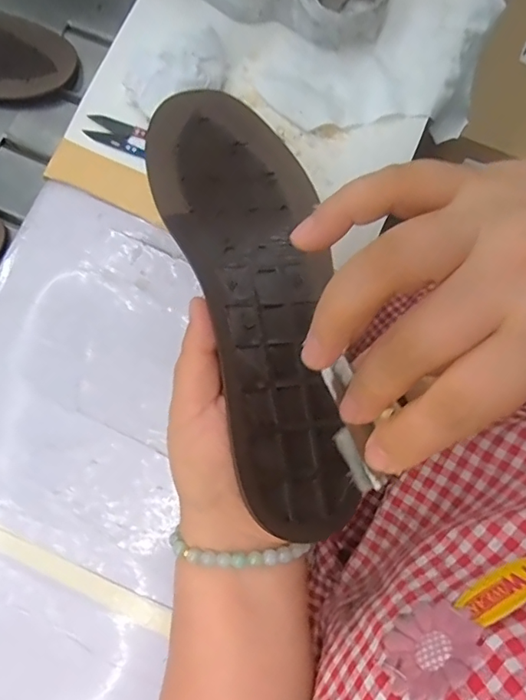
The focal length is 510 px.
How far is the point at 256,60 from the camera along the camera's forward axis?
0.405m

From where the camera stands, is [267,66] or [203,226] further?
[267,66]

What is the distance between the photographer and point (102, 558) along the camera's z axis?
34.9 centimetres

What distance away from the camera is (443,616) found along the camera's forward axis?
19.9 cm

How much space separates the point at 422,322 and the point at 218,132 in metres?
0.199

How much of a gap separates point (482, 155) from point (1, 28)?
0.506 metres

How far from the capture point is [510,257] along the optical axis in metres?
0.155

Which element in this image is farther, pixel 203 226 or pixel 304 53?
pixel 304 53

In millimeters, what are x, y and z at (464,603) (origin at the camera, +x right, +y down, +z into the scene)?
(79, 99, 200)

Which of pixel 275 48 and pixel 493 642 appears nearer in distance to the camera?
pixel 493 642

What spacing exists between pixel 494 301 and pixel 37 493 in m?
0.322

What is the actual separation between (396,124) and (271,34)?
125 millimetres

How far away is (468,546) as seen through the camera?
227mm

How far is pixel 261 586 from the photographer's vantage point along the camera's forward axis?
23.9cm

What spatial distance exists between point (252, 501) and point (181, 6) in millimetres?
396

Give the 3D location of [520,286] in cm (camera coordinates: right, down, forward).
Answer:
(7.7, -1.9, 15.3)

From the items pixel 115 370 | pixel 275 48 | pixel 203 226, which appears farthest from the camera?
pixel 275 48

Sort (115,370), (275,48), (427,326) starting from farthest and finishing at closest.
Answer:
(275,48) → (115,370) → (427,326)

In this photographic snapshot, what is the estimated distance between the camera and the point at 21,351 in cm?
37.7

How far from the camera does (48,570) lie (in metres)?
0.348

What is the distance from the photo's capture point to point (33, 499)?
353mm

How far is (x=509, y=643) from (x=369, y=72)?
1.283 feet

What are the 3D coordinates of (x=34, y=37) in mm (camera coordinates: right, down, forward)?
(-209, -285, 465)
